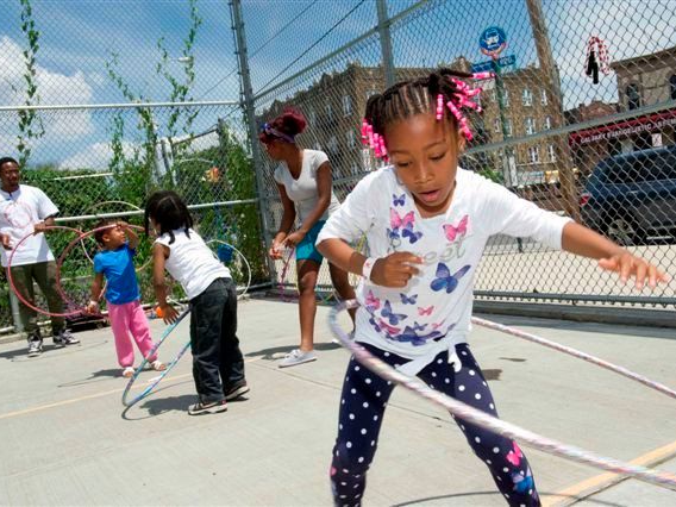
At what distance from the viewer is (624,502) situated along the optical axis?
261cm

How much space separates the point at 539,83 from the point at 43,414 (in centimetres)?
501

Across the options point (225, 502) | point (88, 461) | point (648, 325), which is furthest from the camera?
point (648, 325)

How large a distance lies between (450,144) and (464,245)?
0.36 meters

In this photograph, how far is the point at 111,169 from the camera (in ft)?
33.4

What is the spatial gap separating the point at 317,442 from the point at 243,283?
7.70 meters

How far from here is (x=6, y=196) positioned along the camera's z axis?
8.17m

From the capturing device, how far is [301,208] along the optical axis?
6.02m

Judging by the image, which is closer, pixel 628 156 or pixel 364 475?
pixel 364 475

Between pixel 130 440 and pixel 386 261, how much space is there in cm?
269

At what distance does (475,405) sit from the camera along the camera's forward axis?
7.32 feet

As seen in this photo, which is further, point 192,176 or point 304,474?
point 192,176

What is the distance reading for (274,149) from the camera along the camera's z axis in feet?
18.8

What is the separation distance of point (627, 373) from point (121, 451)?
279 cm

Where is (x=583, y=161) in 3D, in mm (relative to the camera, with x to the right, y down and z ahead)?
(2529, -949, 6878)

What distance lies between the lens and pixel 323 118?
9.13 metres

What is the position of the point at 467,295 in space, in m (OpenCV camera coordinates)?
(0.47, 0.16, 2.46)

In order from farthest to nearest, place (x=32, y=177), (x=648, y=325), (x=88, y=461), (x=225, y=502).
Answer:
(x=32, y=177), (x=648, y=325), (x=88, y=461), (x=225, y=502)

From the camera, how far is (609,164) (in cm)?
712

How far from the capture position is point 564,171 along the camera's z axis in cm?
668

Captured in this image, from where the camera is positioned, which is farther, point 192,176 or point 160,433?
point 192,176

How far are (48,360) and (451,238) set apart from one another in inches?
259

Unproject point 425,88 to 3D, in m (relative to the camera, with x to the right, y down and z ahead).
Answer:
(0.30, -0.56, 2.29)
